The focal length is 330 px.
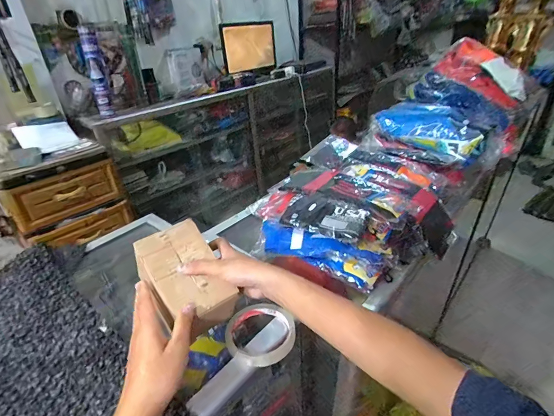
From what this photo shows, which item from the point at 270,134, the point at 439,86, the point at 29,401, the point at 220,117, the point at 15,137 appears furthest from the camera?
the point at 270,134

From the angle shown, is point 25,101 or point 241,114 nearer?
point 25,101

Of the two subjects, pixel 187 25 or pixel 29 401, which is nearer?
pixel 29 401

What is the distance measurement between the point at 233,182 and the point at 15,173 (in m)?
1.22

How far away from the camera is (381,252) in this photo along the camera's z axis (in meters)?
0.54

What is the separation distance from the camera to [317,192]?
627 millimetres

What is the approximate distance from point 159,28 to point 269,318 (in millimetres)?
2048

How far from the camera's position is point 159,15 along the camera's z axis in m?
1.93

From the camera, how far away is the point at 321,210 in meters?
0.58

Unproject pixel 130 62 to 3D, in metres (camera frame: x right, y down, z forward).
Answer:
(-0.744, -0.736, 1.654)

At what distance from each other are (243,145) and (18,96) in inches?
47.74

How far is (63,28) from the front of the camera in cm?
161.9

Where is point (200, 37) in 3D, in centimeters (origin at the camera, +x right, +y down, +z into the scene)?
(-51.6, -114.8, 219.6)

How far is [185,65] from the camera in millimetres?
2043

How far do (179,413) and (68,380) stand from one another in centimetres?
15.0

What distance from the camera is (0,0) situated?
1227mm

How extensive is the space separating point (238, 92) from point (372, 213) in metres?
1.73

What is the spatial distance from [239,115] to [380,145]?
138.9 centimetres

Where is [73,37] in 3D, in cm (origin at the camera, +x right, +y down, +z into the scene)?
(-103.8, -86.8, 166.0)

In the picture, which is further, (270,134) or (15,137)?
(270,134)

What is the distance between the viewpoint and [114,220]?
61.65 inches

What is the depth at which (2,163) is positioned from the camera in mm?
1298

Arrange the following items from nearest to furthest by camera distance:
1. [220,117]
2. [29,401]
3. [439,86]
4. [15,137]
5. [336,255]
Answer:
1. [29,401]
2. [336,255]
3. [439,86]
4. [15,137]
5. [220,117]
